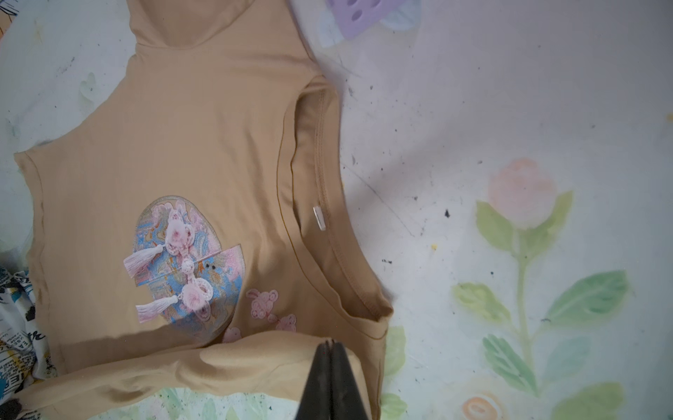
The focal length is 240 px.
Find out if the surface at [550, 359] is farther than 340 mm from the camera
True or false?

false

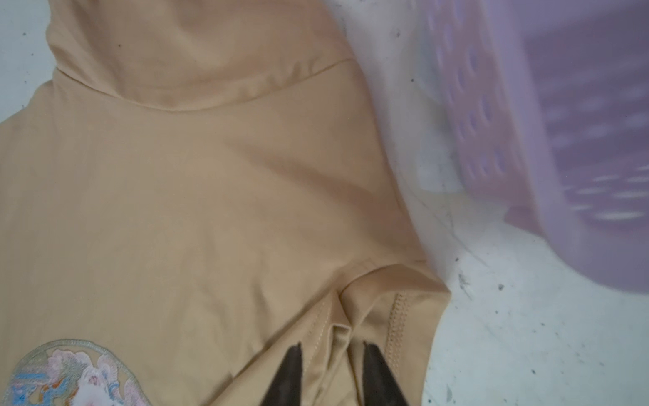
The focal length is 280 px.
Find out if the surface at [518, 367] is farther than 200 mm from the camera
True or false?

false

